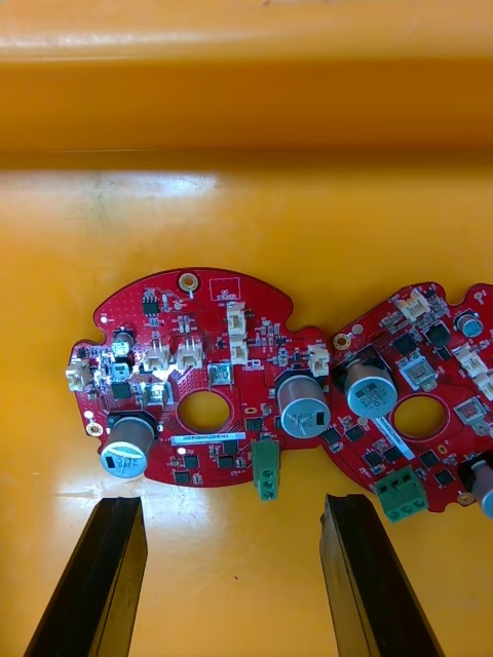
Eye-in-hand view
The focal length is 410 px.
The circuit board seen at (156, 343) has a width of 87 mm.
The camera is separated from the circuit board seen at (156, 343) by 135 mm.
